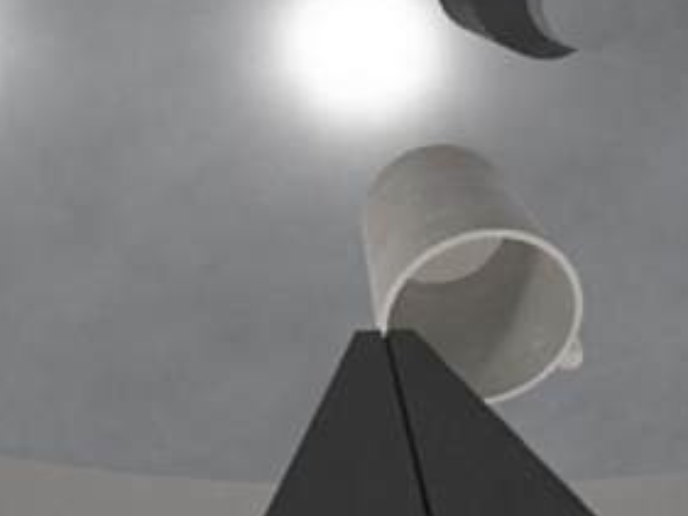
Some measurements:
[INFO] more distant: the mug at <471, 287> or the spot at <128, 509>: spot at <128, 509>
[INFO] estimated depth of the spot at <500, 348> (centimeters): 26.4
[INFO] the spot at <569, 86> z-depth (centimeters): 28.2
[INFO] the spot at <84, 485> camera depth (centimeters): 173.0
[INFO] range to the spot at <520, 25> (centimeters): 17.7
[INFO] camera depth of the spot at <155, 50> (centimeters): 26.8
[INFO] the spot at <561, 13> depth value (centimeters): 15.4
